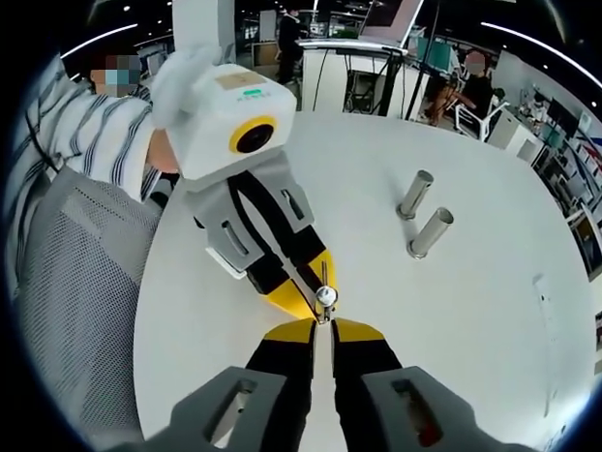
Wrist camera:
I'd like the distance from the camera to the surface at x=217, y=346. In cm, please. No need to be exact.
15 cm
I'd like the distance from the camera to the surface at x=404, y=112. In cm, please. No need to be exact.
155 cm
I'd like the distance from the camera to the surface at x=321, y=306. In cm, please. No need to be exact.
12 cm
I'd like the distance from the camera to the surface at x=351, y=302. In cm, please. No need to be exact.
17 cm
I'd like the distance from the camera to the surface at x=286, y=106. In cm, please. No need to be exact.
9 cm
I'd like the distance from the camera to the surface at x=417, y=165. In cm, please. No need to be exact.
30 cm
